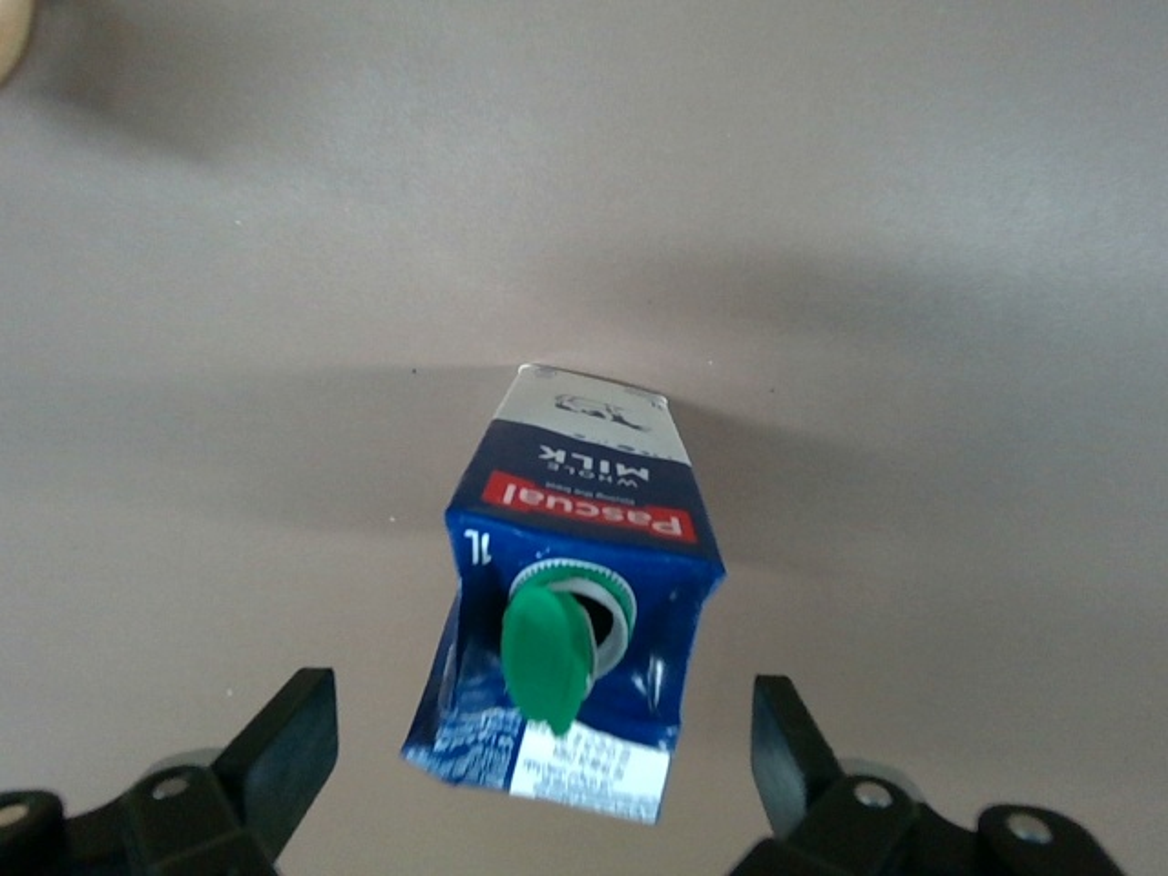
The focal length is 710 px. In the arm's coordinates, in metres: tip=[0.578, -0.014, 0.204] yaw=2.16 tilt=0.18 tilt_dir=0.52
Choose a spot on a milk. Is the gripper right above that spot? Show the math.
Milk: at (579, 614)
Spot straight below the gripper: (545, 713)
Error right in the picture ~ 0.009 m
Error up in the picture ~ 0.026 m
Picture right, in the arm's axes = (cos(yaw), sin(yaw)) = (cos(2.16), sin(2.16)) = (-0.556, 0.831)
Picture up, in the arm's axes = (-sin(yaw), cos(yaw)) = (-0.831, -0.556)
Move = error right * picture right + error up * picture up = 0.009 * (-0.556, 0.831) + 0.026 * (-0.831, -0.556) = (-0.027, -0.007) m
New position = tip + move = (0.578, -0.014) + (-0.027, -0.007) = (0.551, -0.021) m
Distance to move = sqrt((-0.027)**2 + (-0.007)**2) = 0.028 m
Lined up (within 0.02 m)? 0.028 >= 0.02, so no
